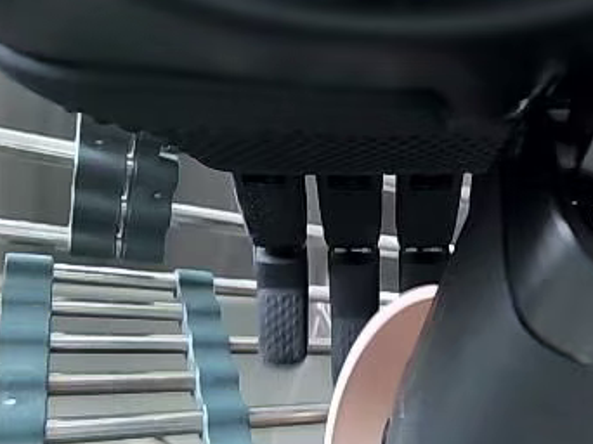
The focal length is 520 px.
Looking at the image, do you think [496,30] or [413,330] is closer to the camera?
[496,30]

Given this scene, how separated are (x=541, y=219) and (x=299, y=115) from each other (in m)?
0.032

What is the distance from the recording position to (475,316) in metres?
0.062

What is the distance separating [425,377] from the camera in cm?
7.6

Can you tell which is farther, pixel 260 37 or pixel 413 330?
pixel 413 330

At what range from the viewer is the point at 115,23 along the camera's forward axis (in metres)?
0.058

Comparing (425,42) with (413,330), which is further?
(413,330)

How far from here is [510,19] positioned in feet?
0.159

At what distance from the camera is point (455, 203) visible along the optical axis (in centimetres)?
14.4

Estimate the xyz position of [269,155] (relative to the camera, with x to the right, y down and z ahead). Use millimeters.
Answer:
(-4, -10, 88)

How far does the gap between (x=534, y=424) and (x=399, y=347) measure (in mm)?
82

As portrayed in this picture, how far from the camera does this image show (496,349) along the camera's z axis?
0.196ft

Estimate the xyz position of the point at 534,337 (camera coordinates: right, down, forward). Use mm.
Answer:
(27, 13, 55)

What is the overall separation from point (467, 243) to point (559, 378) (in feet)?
0.069

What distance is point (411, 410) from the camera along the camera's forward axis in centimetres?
8.0

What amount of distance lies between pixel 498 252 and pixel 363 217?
0.095 meters

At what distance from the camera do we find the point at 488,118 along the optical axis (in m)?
0.062

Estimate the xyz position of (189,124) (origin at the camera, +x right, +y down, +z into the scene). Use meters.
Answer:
(-0.013, -0.012, 0.074)

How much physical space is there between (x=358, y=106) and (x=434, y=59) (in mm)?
12

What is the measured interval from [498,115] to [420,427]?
0.048 meters

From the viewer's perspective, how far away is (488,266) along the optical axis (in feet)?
0.199
